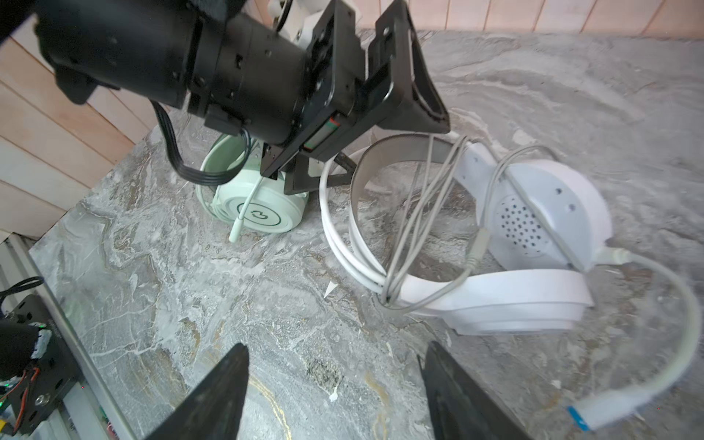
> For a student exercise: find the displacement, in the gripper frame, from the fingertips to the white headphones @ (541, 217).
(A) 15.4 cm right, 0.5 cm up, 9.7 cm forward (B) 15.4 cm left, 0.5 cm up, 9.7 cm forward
(A)
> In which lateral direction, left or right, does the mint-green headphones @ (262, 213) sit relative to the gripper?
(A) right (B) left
(B)
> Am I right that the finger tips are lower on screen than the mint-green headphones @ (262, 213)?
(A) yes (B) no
(A)
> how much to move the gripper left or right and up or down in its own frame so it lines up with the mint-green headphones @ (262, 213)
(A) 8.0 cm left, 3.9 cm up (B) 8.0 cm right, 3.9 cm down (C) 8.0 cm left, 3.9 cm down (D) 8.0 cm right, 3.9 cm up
(C)
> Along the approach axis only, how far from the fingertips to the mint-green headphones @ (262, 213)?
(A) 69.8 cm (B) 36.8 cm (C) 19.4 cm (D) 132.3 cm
(C)
